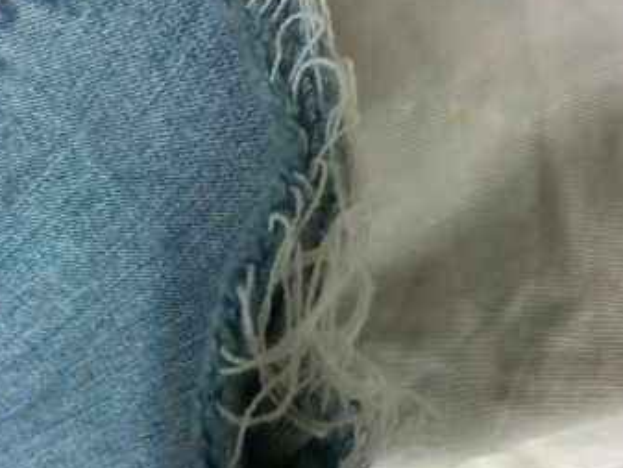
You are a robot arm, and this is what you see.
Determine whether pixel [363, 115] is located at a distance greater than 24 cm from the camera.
No

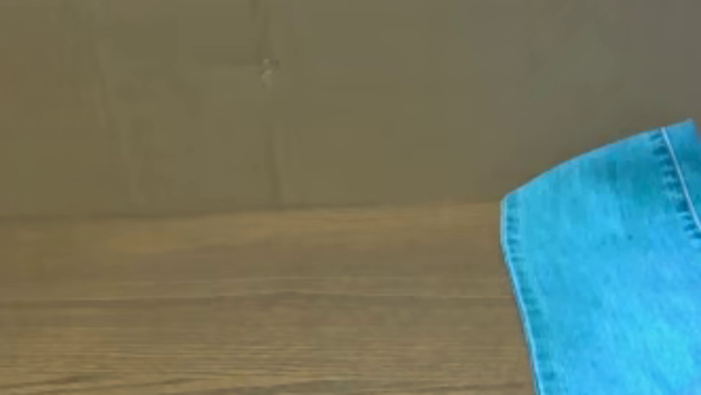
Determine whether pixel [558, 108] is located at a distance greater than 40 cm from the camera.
Yes

